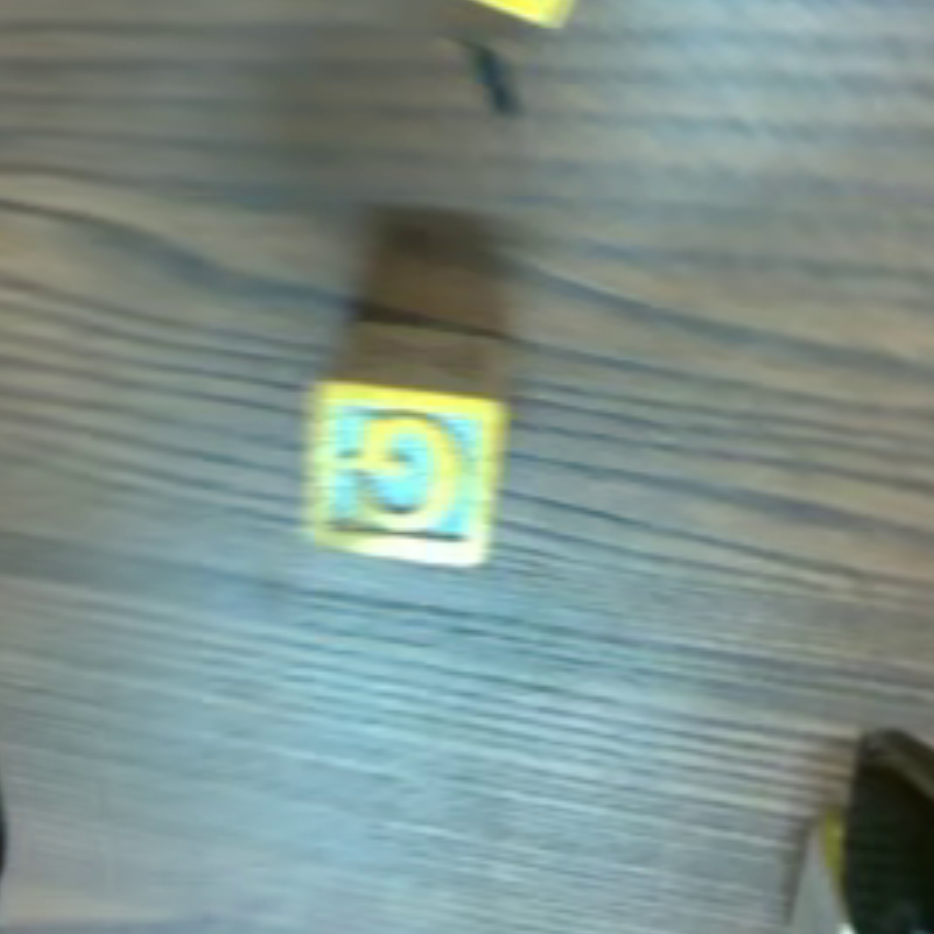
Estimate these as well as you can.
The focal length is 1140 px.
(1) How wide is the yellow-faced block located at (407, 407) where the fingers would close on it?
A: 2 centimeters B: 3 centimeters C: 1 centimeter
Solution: B: 3 centimeters
